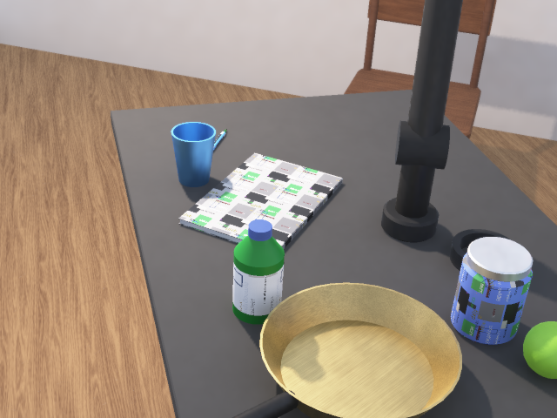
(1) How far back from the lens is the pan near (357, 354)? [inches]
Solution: roughly 38.8 in
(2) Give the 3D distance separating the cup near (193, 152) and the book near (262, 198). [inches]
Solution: roughly 5.2 in
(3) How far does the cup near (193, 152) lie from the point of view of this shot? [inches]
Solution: roughly 50.0 in
